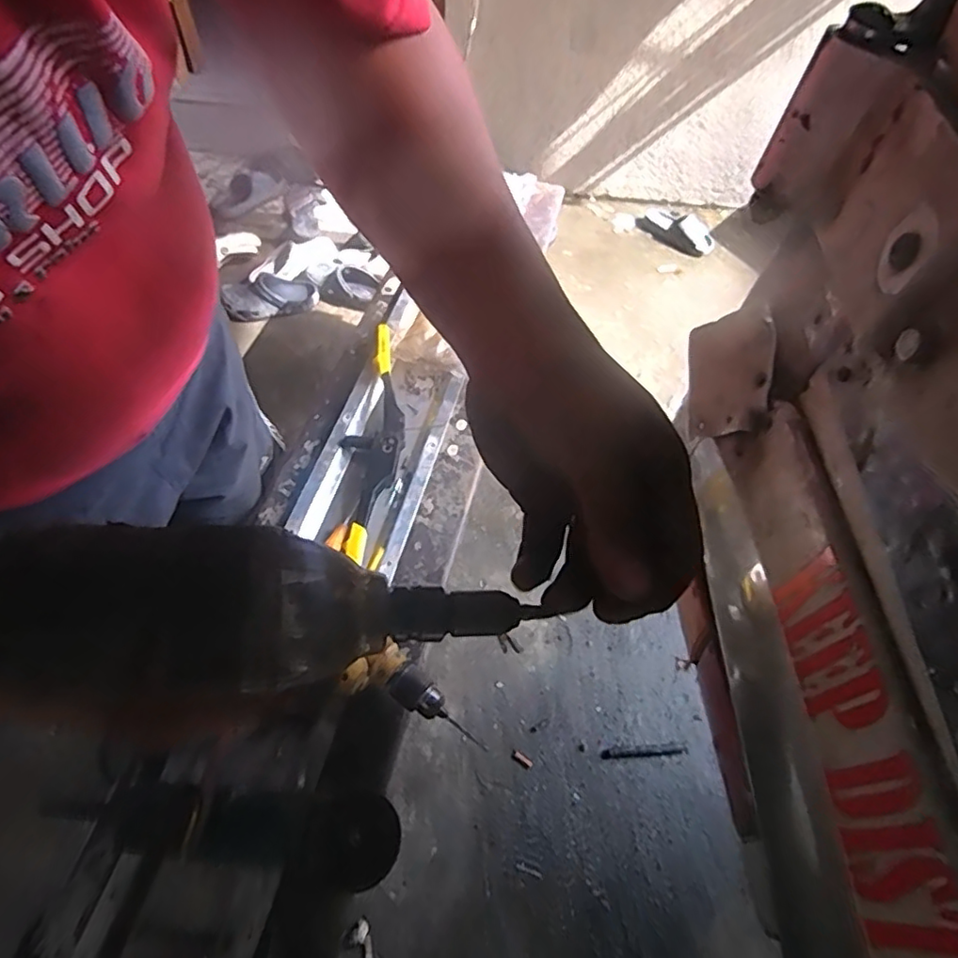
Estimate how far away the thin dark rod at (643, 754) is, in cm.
118.0
